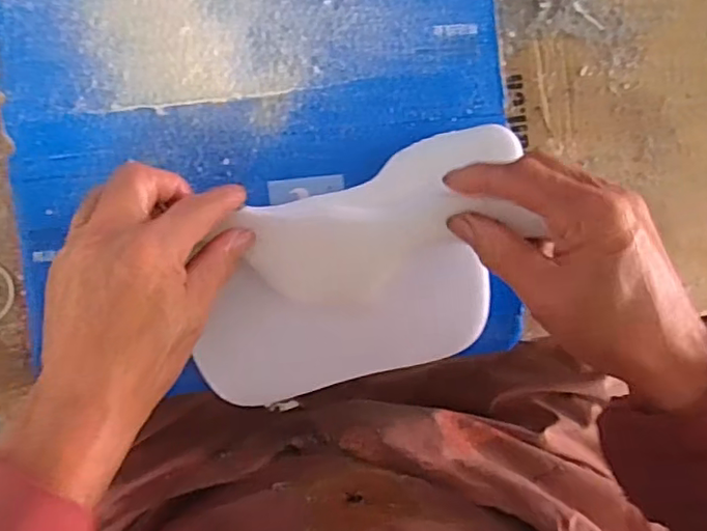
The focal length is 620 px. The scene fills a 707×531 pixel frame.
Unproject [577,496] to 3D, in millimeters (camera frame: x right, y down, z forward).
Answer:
(165, 169, 458)

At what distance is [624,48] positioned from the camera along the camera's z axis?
0.407 m

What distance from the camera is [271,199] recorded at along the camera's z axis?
0.383 metres

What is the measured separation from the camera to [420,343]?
378 mm

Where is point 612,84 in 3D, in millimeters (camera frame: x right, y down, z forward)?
(169, -118, 407)

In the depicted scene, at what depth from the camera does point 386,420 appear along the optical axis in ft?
1.450

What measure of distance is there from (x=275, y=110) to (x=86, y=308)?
0.166m

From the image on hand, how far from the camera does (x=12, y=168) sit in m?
0.364

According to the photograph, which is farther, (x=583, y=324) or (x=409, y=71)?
(x=409, y=71)

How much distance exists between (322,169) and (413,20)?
0.107 meters

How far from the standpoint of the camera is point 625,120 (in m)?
0.409

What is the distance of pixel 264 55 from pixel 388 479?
0.271m

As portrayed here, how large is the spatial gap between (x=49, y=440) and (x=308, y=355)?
153 mm

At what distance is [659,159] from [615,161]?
0.032 meters

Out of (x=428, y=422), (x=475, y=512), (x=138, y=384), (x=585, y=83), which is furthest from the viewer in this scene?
(x=428, y=422)

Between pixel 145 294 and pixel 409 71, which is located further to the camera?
pixel 409 71

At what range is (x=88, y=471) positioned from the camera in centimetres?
27.1

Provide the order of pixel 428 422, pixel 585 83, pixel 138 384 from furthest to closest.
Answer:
1. pixel 428 422
2. pixel 585 83
3. pixel 138 384

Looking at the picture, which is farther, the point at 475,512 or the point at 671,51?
the point at 671,51

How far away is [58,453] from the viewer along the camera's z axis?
0.873 ft

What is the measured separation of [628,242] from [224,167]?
0.230 meters

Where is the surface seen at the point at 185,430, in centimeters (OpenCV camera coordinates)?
(-13.5, 13.3, 50.1)

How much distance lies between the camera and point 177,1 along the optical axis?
367 millimetres
